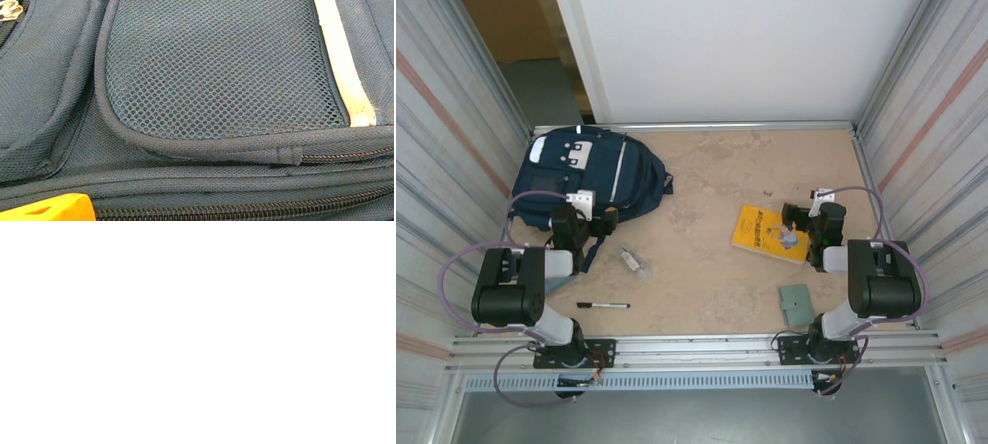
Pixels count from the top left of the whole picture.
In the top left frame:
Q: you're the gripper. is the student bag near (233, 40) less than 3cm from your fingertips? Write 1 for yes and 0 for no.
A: 0
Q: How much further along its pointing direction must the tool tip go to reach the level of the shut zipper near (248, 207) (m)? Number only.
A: 0.016
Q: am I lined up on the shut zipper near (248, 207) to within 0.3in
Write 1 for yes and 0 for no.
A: 0
